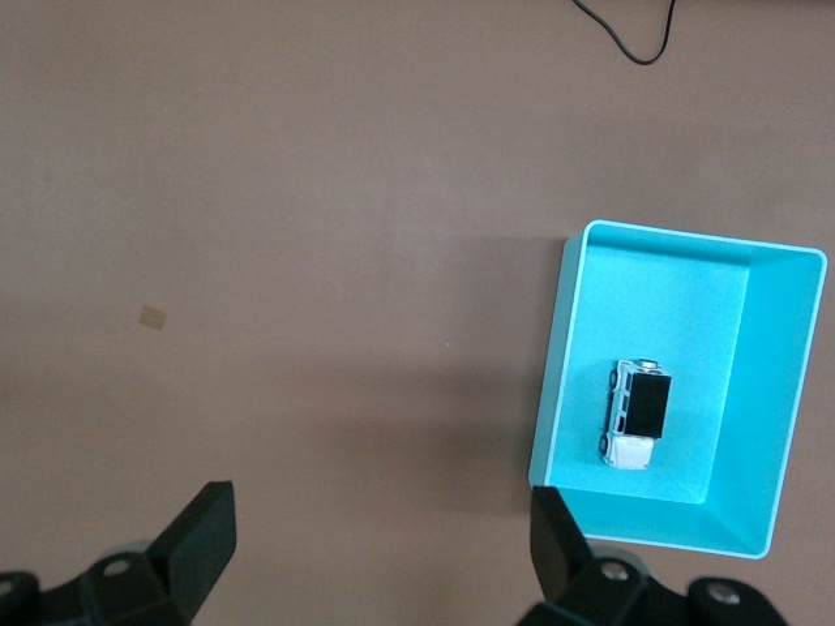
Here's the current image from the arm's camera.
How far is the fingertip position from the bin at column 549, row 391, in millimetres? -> That's about 418 mm.
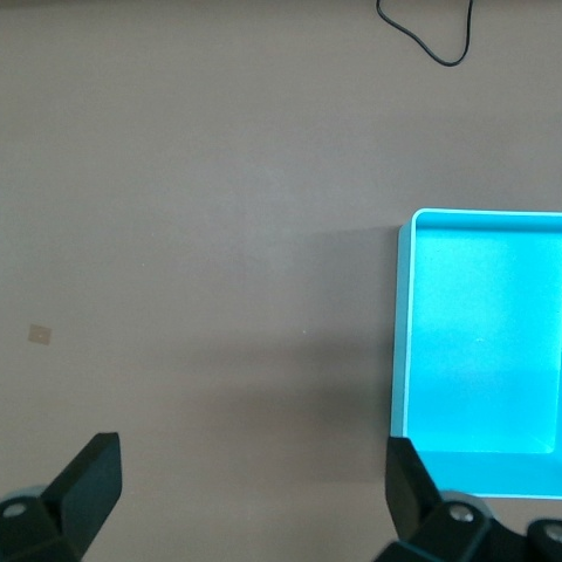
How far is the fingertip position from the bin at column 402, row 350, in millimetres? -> That's about 397 mm.
